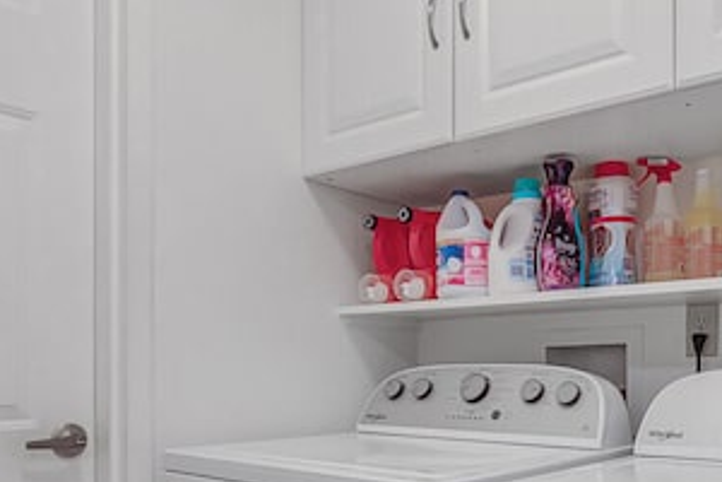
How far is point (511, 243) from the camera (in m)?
1.719
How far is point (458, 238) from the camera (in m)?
1.786
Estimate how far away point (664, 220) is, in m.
1.665
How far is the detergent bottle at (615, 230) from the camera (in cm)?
168.3
